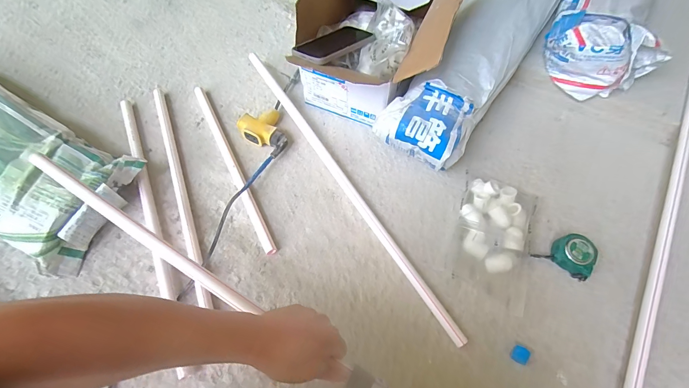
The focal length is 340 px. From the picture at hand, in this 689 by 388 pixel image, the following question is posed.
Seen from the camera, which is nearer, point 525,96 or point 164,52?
point 525,96

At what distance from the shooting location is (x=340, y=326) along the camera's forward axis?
0.561m

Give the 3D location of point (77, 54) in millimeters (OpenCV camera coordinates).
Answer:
(-670, -349, 846)

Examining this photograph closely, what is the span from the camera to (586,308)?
564 millimetres

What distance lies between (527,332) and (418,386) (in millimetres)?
200

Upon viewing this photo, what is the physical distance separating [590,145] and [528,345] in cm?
45.9

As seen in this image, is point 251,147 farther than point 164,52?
No

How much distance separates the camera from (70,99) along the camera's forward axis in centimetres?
79.8

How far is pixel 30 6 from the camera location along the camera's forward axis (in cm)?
92.6

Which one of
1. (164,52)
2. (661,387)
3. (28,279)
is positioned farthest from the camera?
(164,52)

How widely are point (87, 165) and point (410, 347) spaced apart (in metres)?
0.661

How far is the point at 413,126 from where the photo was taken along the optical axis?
1.956 ft

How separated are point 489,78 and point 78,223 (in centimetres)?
80.7

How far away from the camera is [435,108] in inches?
24.21

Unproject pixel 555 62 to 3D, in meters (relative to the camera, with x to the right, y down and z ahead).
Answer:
(0.471, -0.294, 0.757)

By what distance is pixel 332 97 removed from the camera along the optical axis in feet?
2.390

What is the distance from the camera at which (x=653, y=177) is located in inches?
26.76

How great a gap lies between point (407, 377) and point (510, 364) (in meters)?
0.163

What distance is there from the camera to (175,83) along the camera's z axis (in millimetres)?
821

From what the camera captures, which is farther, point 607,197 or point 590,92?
point 590,92

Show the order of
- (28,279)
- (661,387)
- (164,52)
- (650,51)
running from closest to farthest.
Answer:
(661,387)
(28,279)
(650,51)
(164,52)

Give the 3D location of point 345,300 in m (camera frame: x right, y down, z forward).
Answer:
(0.001, 0.183, 0.582)

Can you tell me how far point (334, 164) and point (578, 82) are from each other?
1.873 ft
